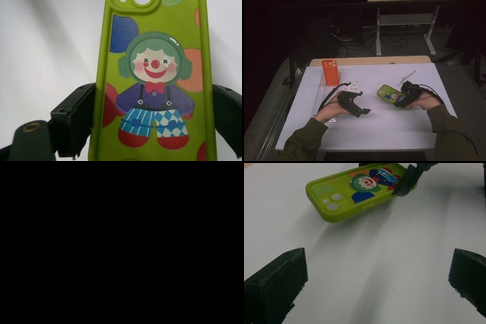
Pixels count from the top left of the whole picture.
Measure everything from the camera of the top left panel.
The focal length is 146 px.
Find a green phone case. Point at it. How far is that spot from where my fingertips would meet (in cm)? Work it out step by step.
Where the fingertips would meet: at (149, 91), depth: about 11.2 cm
Green phone case: at (153, 83), depth: about 8.4 cm
Forward = object depth - fingertip depth = 8.4 - 11.2 = -2.8 cm
Right of the fingertips: about 0.0 cm
Down from the fingertips: about -0.7 cm
Distance = sqrt(forward^2 + right^2 + down^2) = sqrt((-2.8)^2 + 0.0^2 + (-0.7)^2) = 2.9 cm
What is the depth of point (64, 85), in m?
0.169
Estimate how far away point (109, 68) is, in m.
0.087
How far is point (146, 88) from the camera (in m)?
0.084
